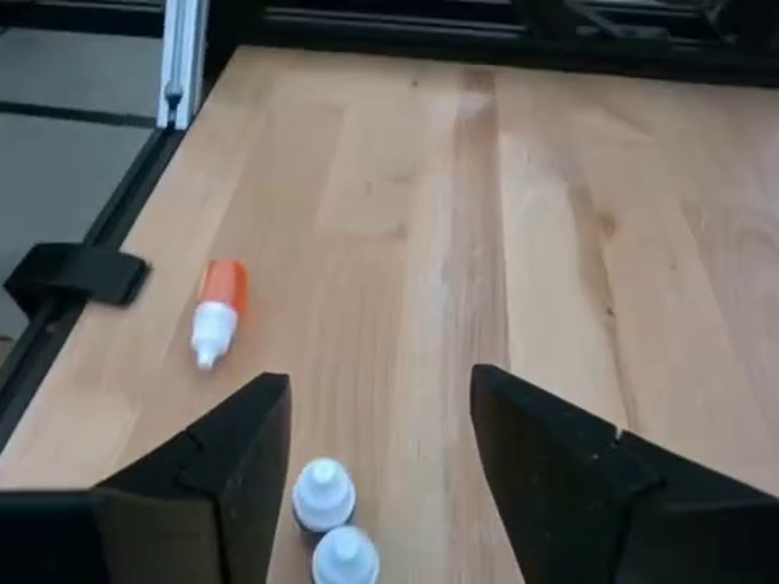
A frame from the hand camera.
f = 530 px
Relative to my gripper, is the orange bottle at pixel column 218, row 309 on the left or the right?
left
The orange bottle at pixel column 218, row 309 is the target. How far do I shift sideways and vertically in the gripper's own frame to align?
left: 5.6 cm; down: 2.3 cm
